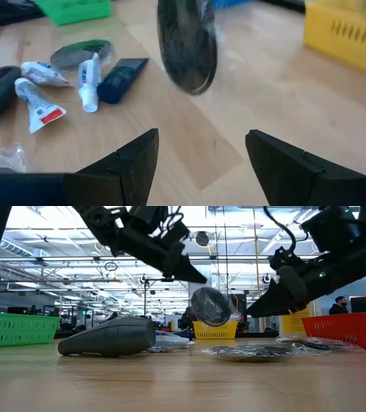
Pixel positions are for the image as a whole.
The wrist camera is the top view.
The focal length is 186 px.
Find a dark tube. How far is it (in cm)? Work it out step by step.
Position in the image: (121, 79)
Edges: (111, 70), (131, 85)
Span in the image = √((131 − 111)² + (85 − 70)²) = 25 px
Actual span ≈ 3.1 cm
Distance = focal length × actual span ÷ span in the image = 186 × 3.1 ÷ 25 = 23.1 cm
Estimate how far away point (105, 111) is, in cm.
21.2
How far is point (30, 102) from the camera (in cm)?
19.8
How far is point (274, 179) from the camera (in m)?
0.079
